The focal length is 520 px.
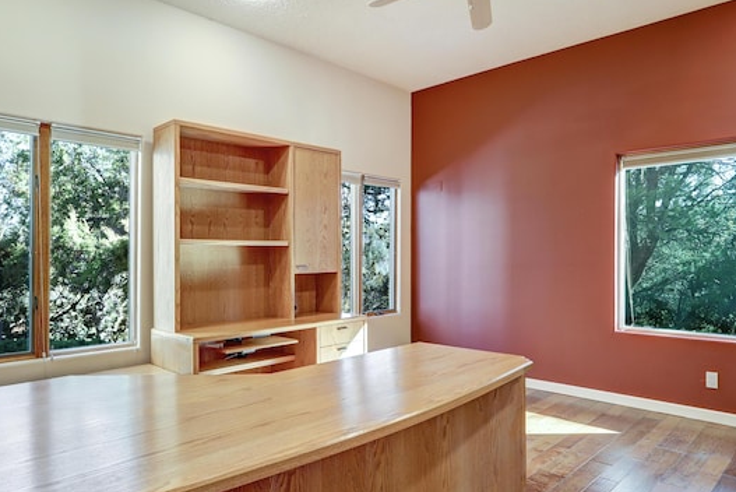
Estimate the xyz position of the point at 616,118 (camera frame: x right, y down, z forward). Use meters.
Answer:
(2.00, -1.02, 4.19)

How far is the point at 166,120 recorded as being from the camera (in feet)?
11.7

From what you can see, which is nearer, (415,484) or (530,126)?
(415,484)

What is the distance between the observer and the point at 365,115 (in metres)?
5.06

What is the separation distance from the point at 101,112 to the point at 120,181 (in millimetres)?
437

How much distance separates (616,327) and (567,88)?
6.69ft

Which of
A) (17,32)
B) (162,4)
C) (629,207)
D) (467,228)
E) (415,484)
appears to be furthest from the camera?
(467,228)

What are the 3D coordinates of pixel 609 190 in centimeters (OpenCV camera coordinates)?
(196, -45, 421)

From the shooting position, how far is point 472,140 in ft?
16.6

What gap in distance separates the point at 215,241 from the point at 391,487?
215cm

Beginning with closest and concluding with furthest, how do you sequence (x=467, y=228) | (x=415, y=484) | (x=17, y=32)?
(x=415, y=484) < (x=17, y=32) < (x=467, y=228)

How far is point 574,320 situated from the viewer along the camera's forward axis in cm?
437

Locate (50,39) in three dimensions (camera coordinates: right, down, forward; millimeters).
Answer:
(-1849, -1200, 3031)

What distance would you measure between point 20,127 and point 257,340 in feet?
6.26

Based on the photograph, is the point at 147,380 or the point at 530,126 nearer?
the point at 147,380

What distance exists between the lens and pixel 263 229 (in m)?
4.02

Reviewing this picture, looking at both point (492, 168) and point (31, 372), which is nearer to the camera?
point (31, 372)

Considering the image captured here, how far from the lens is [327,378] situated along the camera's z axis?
207cm

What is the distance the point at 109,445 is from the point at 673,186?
4.16 metres

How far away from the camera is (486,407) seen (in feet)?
7.23

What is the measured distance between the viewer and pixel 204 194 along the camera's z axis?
3.68 m

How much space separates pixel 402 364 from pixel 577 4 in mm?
2920

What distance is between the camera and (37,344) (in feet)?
9.78
